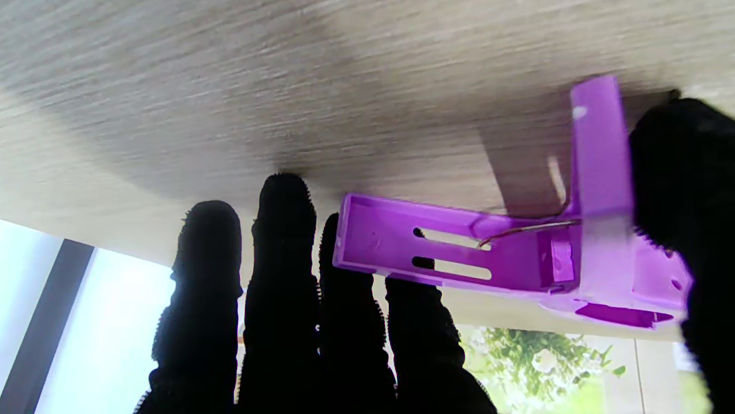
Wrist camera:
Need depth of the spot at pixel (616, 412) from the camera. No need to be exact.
48 cm.
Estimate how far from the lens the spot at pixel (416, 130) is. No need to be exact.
10 cm.
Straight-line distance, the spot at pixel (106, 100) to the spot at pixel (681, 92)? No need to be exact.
14 cm.
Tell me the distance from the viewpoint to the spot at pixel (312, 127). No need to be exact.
10 cm.
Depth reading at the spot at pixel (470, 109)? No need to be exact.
9 cm.
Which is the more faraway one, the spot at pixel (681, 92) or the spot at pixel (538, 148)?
The spot at pixel (538, 148).
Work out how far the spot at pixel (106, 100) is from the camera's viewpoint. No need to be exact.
10 cm.
